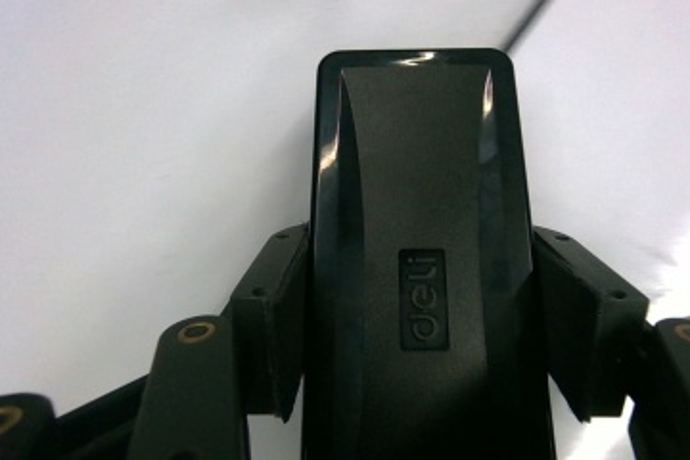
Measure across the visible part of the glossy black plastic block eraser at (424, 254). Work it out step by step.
Real size: about 4.2 cm
Opposite edges: (311, 254), (529, 254)
Apparent size = 529 - 311 = 218 px
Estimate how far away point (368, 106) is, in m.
0.088
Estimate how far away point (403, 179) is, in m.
0.083
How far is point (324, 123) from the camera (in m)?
0.088
